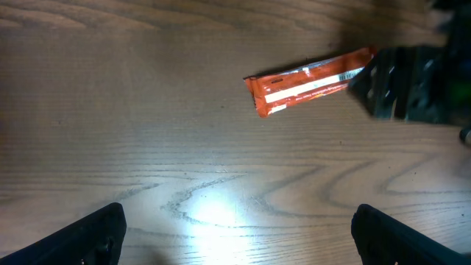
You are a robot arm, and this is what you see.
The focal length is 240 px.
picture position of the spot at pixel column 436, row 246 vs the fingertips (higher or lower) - lower
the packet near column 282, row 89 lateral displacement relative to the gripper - 5.8 cm right
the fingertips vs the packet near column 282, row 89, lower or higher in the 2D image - lower
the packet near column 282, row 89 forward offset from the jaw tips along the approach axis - 22.8 cm
